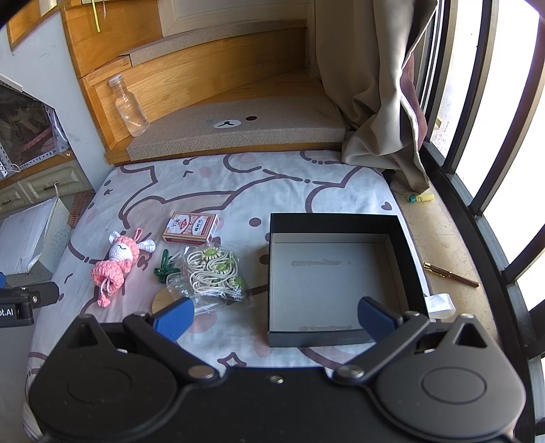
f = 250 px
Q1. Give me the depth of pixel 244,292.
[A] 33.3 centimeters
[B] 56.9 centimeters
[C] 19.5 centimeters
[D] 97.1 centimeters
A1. A

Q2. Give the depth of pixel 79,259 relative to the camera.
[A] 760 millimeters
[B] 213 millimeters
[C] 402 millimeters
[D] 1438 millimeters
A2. C

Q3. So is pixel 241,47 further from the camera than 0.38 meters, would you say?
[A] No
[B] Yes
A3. B

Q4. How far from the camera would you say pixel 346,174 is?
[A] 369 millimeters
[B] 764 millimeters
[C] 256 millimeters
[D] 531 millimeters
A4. D

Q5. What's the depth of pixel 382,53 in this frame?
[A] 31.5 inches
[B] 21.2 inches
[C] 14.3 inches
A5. C

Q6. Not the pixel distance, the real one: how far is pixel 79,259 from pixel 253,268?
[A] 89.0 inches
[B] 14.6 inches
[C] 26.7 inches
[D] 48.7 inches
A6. B

